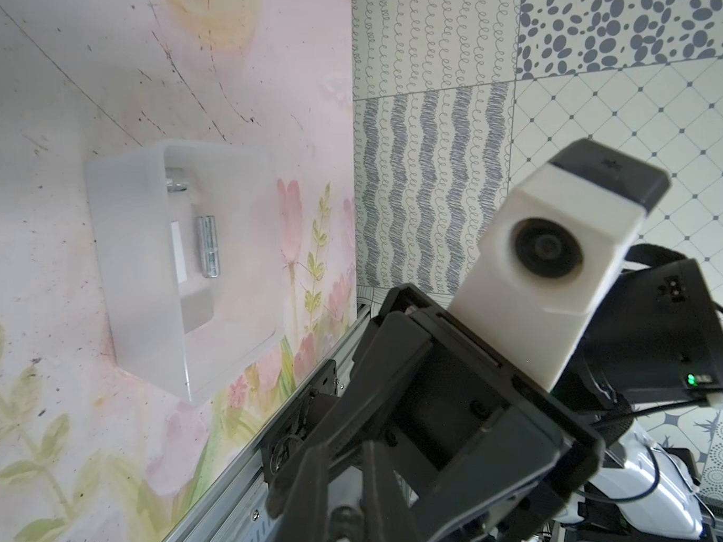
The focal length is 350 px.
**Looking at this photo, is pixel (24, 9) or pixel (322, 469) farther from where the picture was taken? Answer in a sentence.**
Pixel (24, 9), it's more distant.

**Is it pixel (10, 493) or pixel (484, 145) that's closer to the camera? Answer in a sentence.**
Pretty sure it's pixel (10, 493).

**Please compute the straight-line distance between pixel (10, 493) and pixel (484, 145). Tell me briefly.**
0.686 metres or so.

